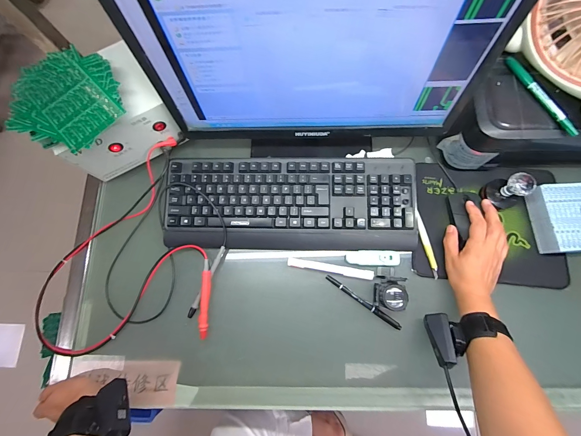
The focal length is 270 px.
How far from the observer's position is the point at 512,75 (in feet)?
1.30

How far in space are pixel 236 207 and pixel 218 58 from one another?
0.22 metres

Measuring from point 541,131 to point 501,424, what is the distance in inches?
14.91

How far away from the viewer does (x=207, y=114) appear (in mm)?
422

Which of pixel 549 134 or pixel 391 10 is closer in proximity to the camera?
pixel 391 10

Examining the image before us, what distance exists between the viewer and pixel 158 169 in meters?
0.50

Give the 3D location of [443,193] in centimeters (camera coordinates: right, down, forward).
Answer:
(27.4, -4.4, 48.6)

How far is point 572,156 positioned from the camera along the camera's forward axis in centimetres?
48.3

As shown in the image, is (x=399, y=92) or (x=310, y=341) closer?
(x=399, y=92)

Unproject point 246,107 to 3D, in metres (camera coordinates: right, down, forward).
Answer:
(-0.067, -0.166, 0.408)

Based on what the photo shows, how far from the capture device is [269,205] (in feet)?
1.52

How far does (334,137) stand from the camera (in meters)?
0.52

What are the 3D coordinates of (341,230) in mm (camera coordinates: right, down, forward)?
(86, 21, 457)

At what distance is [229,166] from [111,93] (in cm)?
19.2

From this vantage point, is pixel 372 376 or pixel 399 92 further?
pixel 372 376

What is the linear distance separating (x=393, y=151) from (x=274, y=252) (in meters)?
0.29

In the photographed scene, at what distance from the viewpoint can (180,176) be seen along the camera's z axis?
477 mm

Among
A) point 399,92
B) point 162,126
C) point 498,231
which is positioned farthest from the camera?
point 162,126

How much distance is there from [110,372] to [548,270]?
29.30 inches

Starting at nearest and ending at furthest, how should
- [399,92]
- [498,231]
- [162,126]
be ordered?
1. [399,92]
2. [498,231]
3. [162,126]

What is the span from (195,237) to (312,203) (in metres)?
0.21

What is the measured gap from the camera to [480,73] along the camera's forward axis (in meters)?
0.34

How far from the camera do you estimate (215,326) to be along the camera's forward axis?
44.9cm
